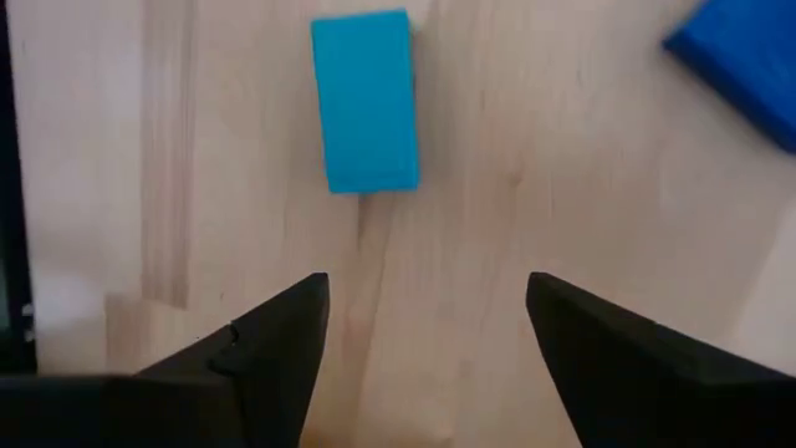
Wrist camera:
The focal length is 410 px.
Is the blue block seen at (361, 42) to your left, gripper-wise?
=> yes
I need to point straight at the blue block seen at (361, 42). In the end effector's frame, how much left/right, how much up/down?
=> It's 2.2 centimeters left and 6.4 centimeters up in the gripper's frame.
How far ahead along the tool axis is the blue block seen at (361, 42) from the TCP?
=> About 4.9 centimeters, forward only.
